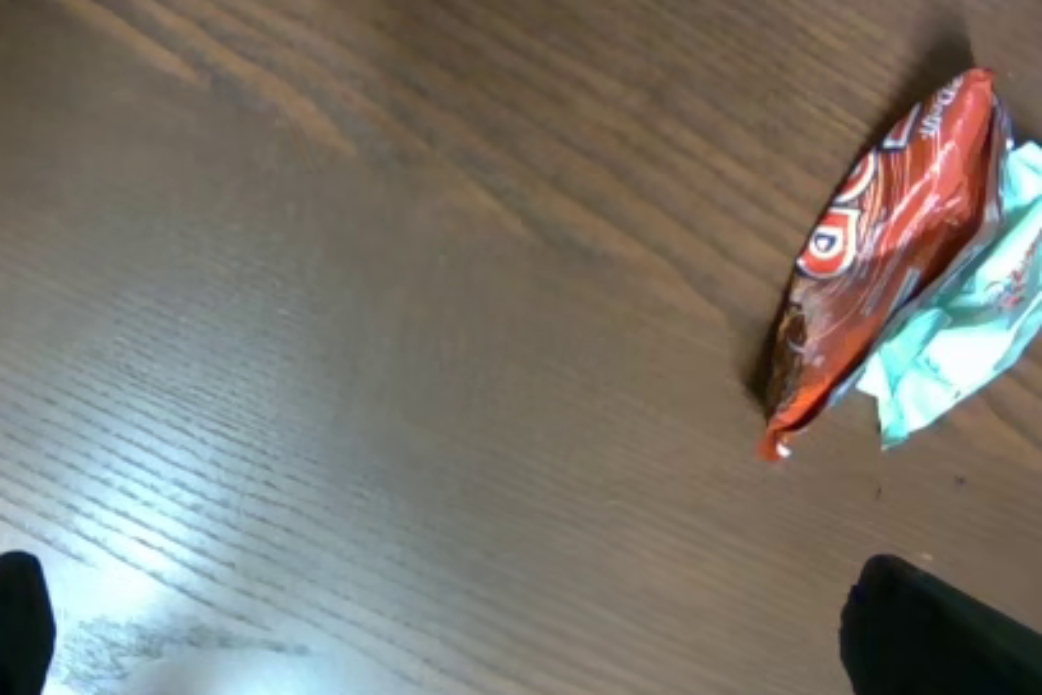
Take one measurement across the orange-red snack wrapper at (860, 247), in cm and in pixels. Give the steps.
Physical span ~ 4.5 cm
Edge pixels: (826, 215), (914, 297)
Span in pixels = sqrt((914 - 826)**2 + (297 - 215)**2) = 120 px
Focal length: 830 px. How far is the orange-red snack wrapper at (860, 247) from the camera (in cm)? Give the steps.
Depth = focal length * physical span / span in pixels = 830 * 4.5 / 120 = 31.1 cm
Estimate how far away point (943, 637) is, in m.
0.08
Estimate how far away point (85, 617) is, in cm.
31.4
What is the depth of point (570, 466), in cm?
33.2
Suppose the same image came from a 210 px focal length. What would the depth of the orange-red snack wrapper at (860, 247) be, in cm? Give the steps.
Depth = focal length * physical span / span in pixels = 210 * 4.5 / 120 = 7.9 cm
